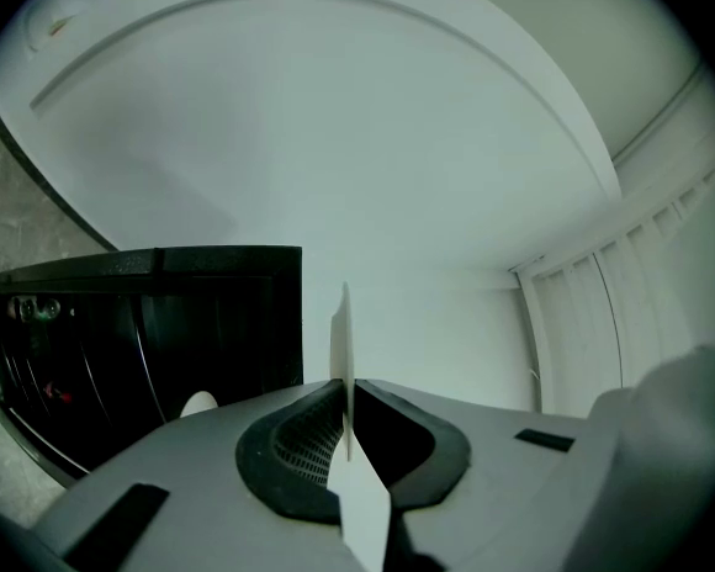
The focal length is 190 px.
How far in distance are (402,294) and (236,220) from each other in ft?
2.901

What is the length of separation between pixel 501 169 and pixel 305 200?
0.656 meters

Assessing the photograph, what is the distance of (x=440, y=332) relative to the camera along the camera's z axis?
104.5 cm

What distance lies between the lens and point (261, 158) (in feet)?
1.312

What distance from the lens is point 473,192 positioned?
1.899 feet

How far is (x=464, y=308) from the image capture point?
113.0 cm

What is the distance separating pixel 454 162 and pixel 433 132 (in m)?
0.127

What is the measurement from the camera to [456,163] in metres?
0.468

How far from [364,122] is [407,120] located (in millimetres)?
103

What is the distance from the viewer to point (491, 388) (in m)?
1.014

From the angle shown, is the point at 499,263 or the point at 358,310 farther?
the point at 499,263

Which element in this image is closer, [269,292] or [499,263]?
[269,292]

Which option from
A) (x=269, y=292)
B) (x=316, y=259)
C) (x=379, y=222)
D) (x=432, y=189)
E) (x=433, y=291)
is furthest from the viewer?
(x=433, y=291)

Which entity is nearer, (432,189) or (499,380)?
(432,189)

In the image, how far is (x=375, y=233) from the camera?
775mm

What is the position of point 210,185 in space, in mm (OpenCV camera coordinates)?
(-436, -305, 427)

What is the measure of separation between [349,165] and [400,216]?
29.4cm

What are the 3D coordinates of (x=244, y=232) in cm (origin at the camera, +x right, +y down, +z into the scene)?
(-44.0, -21.4, 64.8)

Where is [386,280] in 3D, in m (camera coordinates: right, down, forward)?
(0.163, -0.032, 1.046)

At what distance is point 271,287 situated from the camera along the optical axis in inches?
4.88

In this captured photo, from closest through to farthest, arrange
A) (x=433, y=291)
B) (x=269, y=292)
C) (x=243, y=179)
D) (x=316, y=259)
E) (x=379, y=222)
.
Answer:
(x=269, y=292) < (x=243, y=179) < (x=379, y=222) < (x=316, y=259) < (x=433, y=291)

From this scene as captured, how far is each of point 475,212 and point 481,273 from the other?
725 mm

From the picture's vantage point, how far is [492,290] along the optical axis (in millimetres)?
1239
